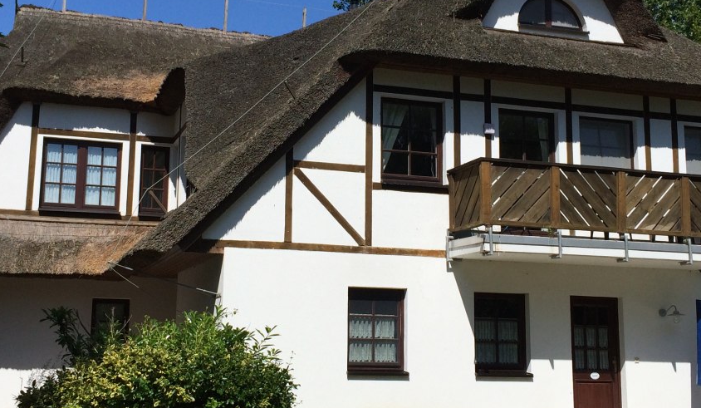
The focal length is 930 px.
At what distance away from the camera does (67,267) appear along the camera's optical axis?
52.0 ft

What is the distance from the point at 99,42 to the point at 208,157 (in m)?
6.45

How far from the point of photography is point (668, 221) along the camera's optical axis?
46.9ft

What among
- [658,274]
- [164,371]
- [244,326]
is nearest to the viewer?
[164,371]

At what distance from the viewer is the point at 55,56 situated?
18481 millimetres

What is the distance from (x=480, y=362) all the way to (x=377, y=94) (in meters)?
4.43

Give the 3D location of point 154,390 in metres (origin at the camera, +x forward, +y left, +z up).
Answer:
(8.95, 1.89, -1.79)

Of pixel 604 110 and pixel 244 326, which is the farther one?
pixel 604 110

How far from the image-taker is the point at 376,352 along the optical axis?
545 inches

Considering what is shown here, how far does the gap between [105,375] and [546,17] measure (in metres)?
10.2

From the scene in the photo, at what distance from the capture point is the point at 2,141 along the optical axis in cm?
1686

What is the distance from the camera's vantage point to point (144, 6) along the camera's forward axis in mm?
23505

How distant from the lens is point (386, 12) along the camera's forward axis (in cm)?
1502

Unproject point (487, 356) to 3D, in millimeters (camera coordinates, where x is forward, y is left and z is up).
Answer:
(14529, -2111, -2361)

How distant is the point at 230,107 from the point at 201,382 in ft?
25.0

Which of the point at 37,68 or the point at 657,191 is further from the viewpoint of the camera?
the point at 37,68

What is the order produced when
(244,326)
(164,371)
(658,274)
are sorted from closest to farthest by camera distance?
(164,371), (244,326), (658,274)

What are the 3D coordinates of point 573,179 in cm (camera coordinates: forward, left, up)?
(1394, -332, 36)

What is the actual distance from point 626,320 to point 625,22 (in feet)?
16.9

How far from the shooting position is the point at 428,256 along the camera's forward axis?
1420 centimetres

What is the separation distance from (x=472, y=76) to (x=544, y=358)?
4557 mm

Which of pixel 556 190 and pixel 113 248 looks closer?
pixel 556 190

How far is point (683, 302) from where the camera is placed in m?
15.4
